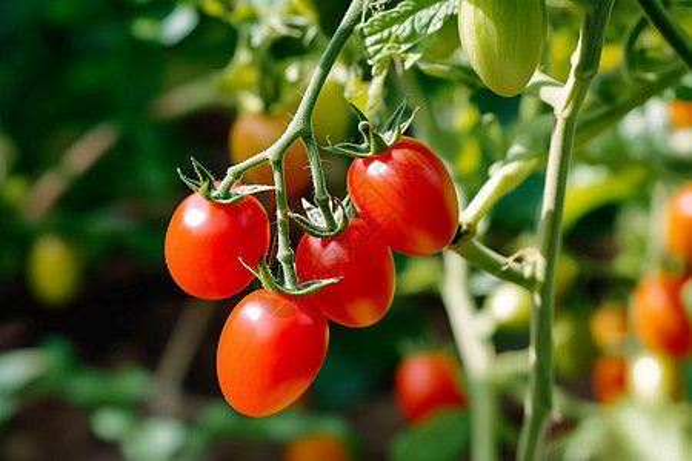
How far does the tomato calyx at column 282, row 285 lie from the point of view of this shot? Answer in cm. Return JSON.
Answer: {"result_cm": 33.3}
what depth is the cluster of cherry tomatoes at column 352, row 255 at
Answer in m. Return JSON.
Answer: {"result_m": 0.335}
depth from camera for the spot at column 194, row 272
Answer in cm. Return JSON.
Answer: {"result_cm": 33.8}
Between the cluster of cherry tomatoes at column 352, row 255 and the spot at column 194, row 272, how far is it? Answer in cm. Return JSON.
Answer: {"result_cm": 4.3}
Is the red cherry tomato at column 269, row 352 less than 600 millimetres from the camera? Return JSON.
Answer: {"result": true}
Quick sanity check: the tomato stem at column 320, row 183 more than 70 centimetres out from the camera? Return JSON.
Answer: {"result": false}
